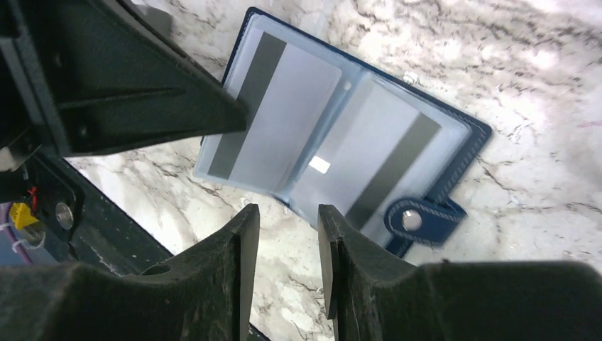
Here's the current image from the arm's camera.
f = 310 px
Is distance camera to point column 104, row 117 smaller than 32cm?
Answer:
yep
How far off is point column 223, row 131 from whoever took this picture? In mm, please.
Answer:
158mm
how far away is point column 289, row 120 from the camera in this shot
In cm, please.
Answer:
17cm
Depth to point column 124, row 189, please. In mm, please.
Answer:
287mm
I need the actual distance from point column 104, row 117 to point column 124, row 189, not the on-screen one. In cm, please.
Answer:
18cm
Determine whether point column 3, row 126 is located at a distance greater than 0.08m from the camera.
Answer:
yep
